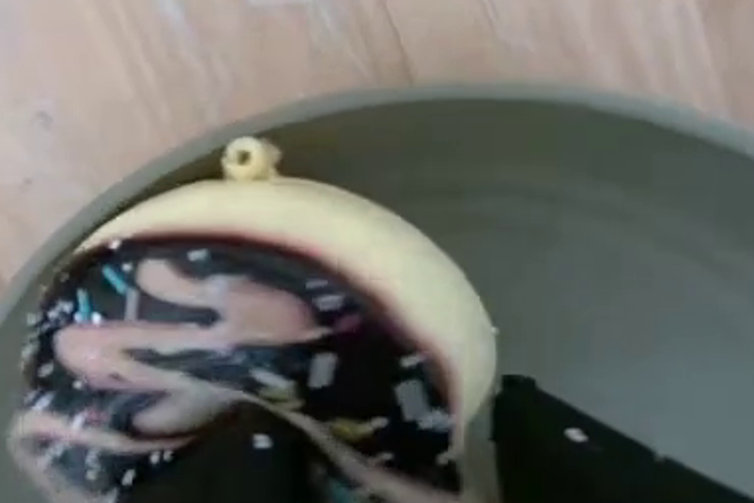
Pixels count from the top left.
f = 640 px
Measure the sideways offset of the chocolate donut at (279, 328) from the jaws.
Left 1.9 centimeters.
